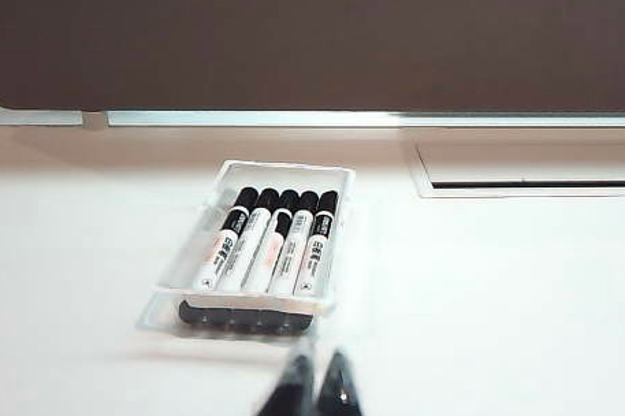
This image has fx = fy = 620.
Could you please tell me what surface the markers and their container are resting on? A white tabletop
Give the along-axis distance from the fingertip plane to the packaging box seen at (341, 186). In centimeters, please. 34.5
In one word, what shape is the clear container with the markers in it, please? Rectangular
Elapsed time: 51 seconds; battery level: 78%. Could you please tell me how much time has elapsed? 51 seconds
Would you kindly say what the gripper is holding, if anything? The gripper is not holding anything.
